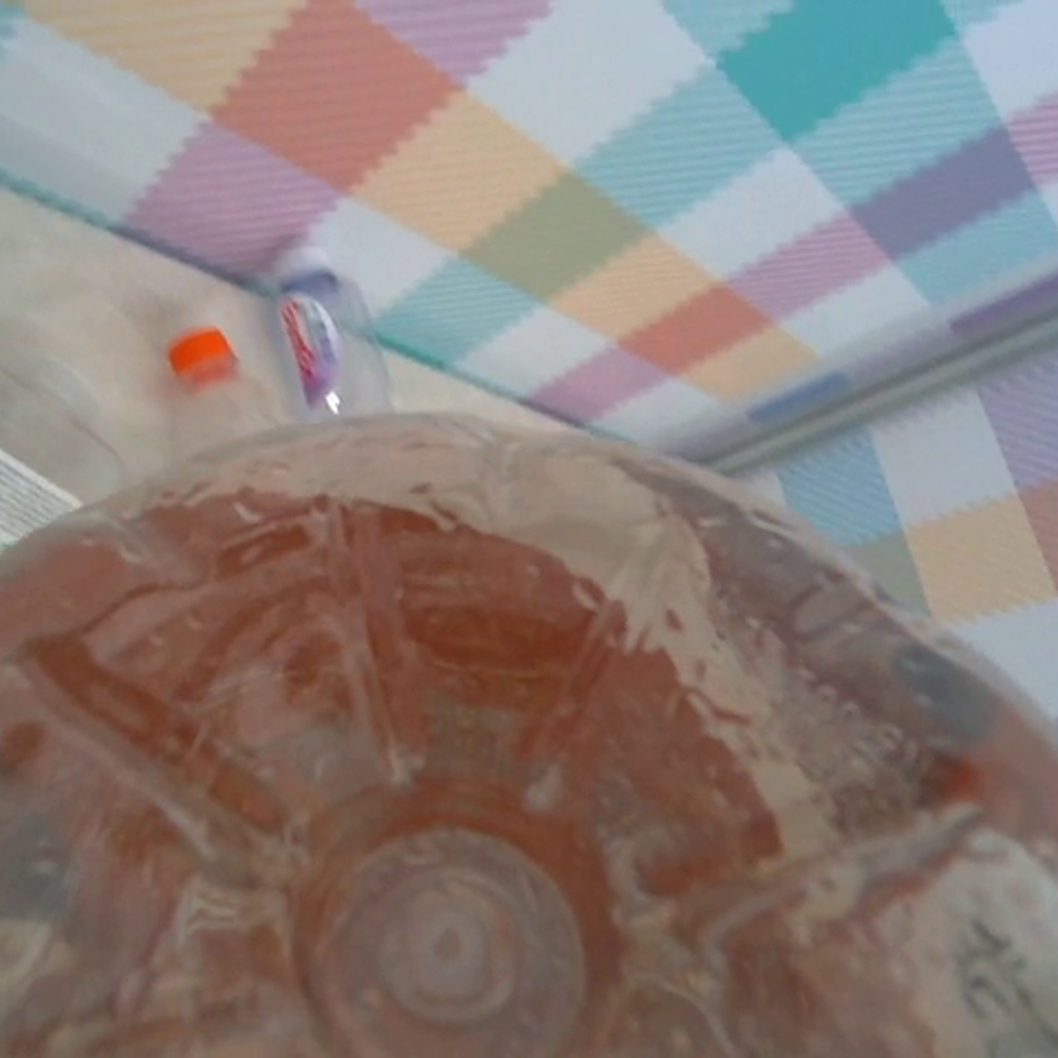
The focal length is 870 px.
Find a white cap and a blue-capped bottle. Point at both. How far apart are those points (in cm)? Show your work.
White cap: at (305, 258), depth: about 49.3 cm
Blue-capped bottle: at (333, 364), depth: about 46.6 cm
Offset across the image: about 6.8 cm
Depth offset = 49.3 - 46.6 = 2.7 cm
Distance = sqrt(offset across the image^2 + depth offset^2) = sqrt(6.8^2 + 2.7^2) = 7.3 cm
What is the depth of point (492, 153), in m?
0.46
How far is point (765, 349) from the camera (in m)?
0.69
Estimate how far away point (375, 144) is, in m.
0.44
